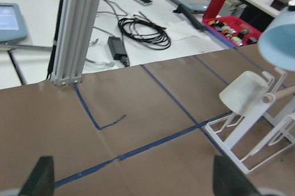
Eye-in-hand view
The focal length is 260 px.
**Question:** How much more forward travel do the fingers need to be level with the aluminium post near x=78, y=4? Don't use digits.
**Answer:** three hundred thirty-five millimetres

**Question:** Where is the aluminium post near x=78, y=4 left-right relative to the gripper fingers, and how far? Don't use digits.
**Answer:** left: eighty-four millimetres

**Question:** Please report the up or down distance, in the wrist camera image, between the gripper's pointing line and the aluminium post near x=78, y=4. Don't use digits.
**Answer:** up: one hundred thirty-five millimetres

